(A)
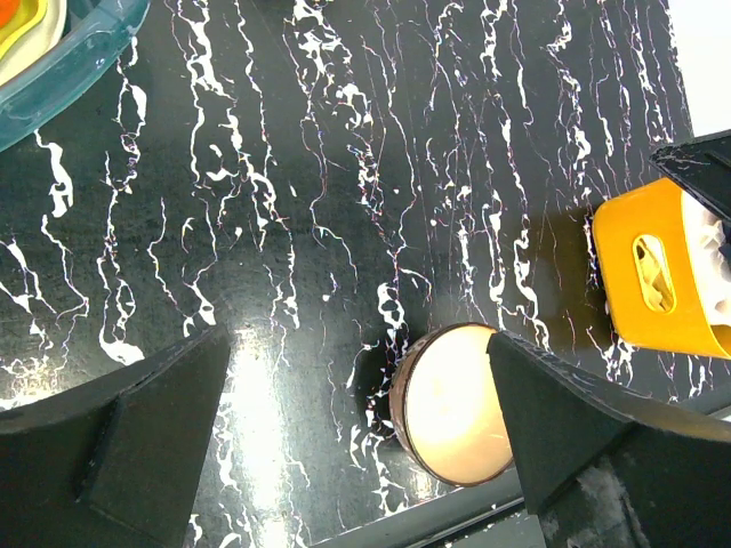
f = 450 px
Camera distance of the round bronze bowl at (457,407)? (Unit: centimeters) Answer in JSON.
{"value_cm": 40.9}
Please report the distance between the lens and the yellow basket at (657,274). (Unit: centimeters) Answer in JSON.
{"value_cm": 47.0}
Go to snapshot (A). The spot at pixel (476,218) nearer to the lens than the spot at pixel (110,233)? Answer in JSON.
{"value": false}
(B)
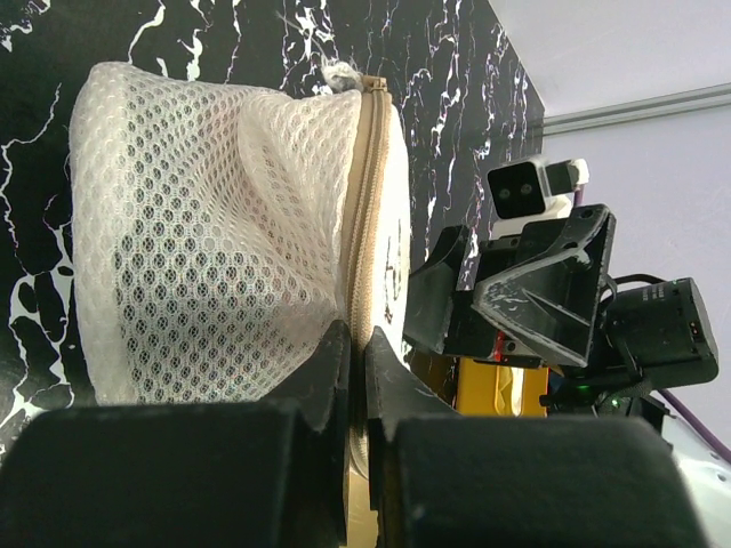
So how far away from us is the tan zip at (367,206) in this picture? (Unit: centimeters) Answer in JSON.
{"value_cm": 13.3}
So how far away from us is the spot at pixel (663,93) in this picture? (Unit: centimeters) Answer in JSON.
{"value_cm": 77.7}
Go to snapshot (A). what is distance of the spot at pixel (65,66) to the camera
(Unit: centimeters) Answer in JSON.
{"value_cm": 24.4}
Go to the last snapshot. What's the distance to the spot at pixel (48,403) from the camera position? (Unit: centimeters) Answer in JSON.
{"value_cm": 21.2}
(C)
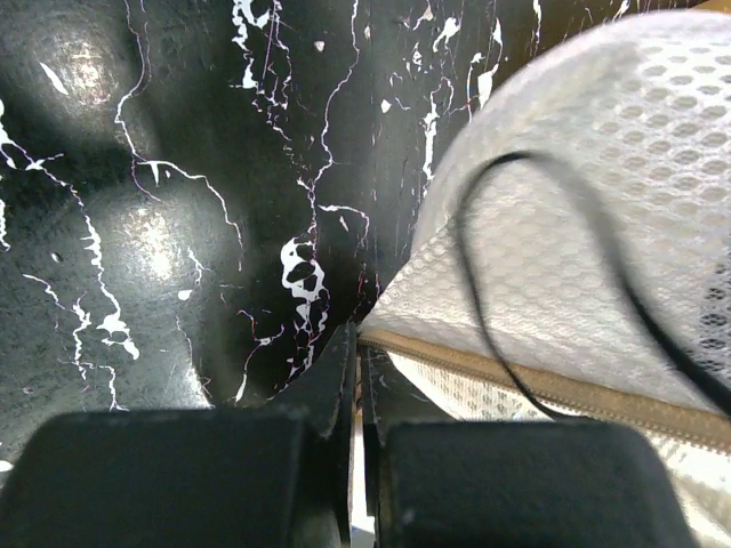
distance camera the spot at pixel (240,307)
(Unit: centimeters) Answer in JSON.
{"value_cm": 22.5}
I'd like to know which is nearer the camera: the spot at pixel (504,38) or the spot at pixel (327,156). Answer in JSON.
{"value": "spot at pixel (327,156)"}
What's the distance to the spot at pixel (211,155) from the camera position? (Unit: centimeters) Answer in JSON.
{"value_cm": 18.4}
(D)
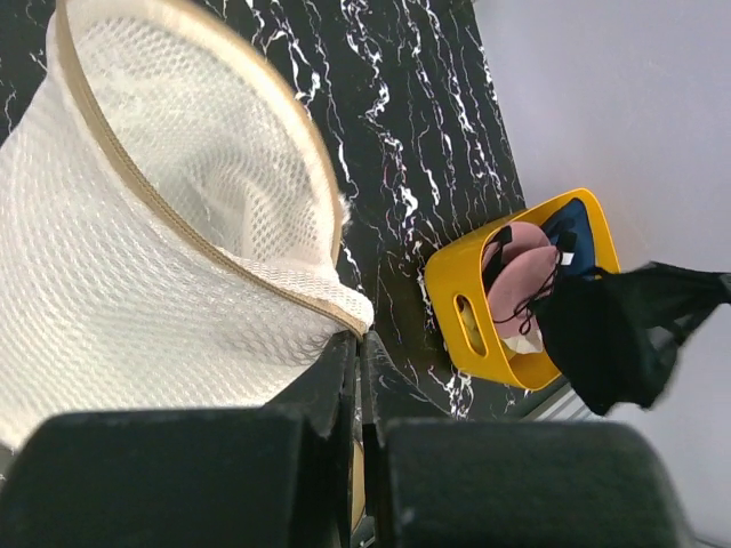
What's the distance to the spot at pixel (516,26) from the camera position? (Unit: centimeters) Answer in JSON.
{"value_cm": 74.7}
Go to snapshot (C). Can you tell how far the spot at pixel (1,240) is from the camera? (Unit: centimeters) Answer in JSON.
{"value_cm": 15.0}
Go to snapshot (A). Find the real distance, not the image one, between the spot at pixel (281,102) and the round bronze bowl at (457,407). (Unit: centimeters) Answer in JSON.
{"value_cm": 31.5}
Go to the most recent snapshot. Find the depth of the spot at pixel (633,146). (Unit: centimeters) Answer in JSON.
{"value_cm": 66.6}
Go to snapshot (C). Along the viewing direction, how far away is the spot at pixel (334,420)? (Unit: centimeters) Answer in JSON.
{"value_cm": 7.3}
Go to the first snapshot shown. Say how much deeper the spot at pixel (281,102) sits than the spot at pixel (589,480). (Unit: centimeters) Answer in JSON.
{"value_cm": 30.2}
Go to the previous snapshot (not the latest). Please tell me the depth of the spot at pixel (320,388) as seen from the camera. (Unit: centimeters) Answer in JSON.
{"value_cm": 9.1}
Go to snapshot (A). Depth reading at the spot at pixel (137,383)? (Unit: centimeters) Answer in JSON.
{"value_cm": 9.3}
